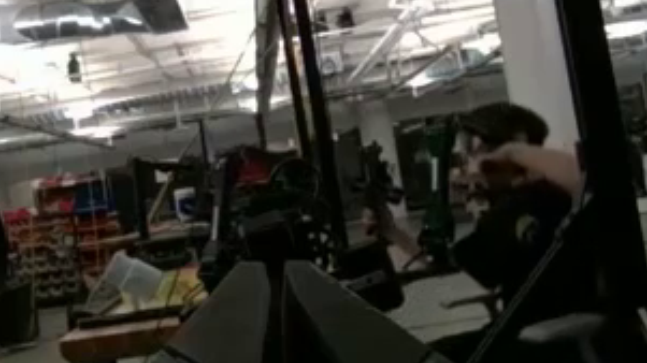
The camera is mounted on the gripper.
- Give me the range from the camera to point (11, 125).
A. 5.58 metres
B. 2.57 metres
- A.
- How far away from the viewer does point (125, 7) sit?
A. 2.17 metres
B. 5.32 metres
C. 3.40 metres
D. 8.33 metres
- B.
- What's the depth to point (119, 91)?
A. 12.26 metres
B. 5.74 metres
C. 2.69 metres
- B.
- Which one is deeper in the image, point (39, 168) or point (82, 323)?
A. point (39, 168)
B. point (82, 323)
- A.
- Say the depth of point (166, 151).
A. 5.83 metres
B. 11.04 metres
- A.
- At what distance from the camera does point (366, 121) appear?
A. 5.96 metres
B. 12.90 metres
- A.
